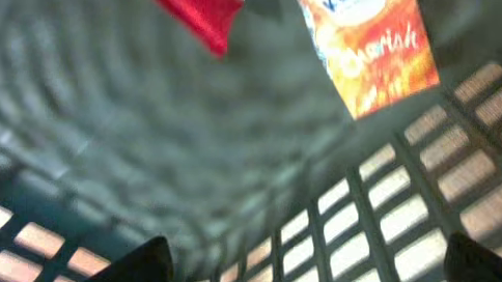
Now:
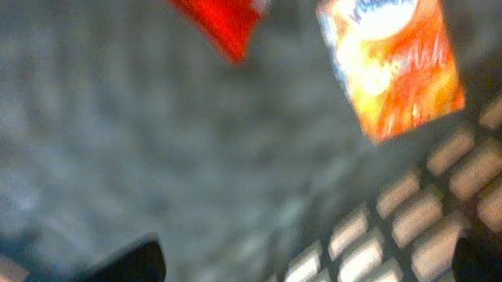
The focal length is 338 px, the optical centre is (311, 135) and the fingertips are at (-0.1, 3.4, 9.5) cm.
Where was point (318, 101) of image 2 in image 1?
[303, 79]
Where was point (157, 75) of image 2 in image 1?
[151, 60]
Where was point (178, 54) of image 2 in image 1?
[168, 42]
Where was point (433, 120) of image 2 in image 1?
[408, 96]
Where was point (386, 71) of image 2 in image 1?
[361, 54]
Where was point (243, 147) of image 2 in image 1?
[237, 123]
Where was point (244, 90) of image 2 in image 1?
[232, 72]
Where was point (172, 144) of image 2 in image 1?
[173, 122]
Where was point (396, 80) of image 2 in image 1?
[371, 62]
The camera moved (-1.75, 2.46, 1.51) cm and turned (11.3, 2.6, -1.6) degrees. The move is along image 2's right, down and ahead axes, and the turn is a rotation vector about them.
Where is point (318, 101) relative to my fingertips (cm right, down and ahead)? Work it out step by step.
In image 1: (303, 79)
Lens distortion: small
Without the rotation = (303, 79) rotated by (-11.3, -2.6, 1.6) degrees = (288, 146)
Disparity in y = 146 − 101 = 45 px
Pixels from centre = 146 − 135 = 11 px
Depth = (focal length × move down − pixels from centre × move ahead) ÷ disparity = (338 × 2.46 − 11 × 1.51) ÷ 45 = (831.48 − 16.61) ÷ 45 = 814.87 ÷ 45 = 18.1 cm
Right of the camera = (x − centre x) × depth ÷ focal length = (318 − 311) × 18.1 ÷ 338 = 0.4 cm
Down from the camera = (y − centre y) × depth ÷ focal length = (101 − 135) × 18.1 ÷ 338 = -1.8 cm
Offset = (right, down, depth) − fingertips = (0.4, -1.8, 18.1) − (-0.1, 3.4, 9.5) = (0.5, -5.2, 8.6) cm
If I closed now, would that point be between the fingertips? no
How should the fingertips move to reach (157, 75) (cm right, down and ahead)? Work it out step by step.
In image 1: (151, 60)
Lens distortion: small
Without the rotation = (151, 60) rotated by (-11.3, -2.6, 1.6) degrees = (137, 122)
Disparity in y = 122 − 75 = 47 px
Pixels from centre = 122 − 135 = -13 px
Depth = (focal length × move down − pixels from centre × move ahead) ÷ disparity = (338 × 2.46 − (-13) × 1.51) ÷ 47 = (831.48 − (-19.63)) ÷ 47 = 851.11 ÷ 47 = 18.1 cm
Right of the camera = (x − centre x) × depth ÷ focal length = (157 − 311) × 18.1 ÷ 338 = -8.2 cm
Down from the camera = (y − centre y) × depth ÷ focal length = (75 − 135) × 18.1 ÷ 338 = -3.2 cm
Offset = (right, down, depth) − fingertips = (-8.2, -3.2, 18.1) − (-0.1, 3.4, 9.5) = (-8.1, -6.6, 8.6) cm
If I closed now, would that point be between the fingertips? no
